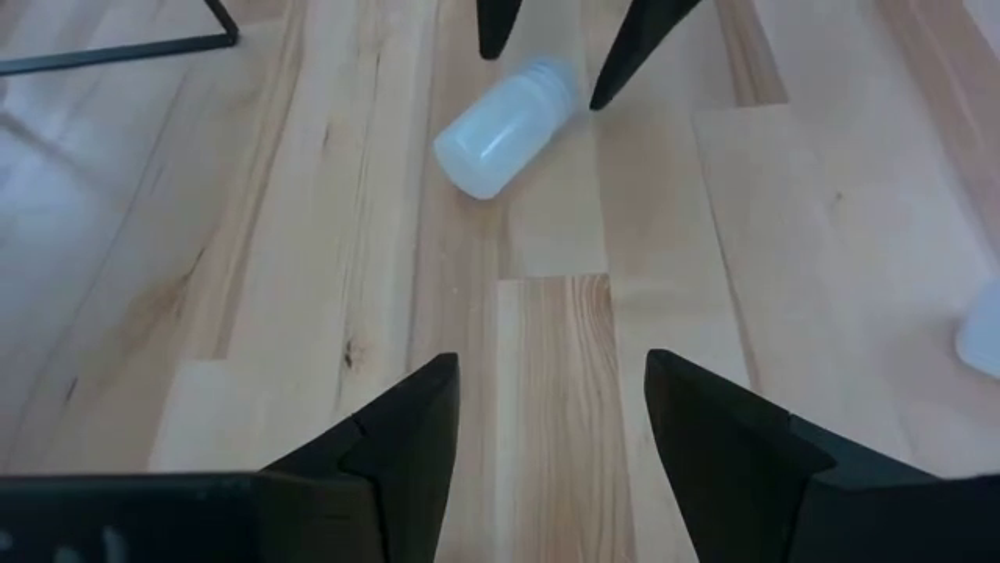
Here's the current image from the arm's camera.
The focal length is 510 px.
the labelled white bottle at column 491, row 141 est. width	3.2 cm
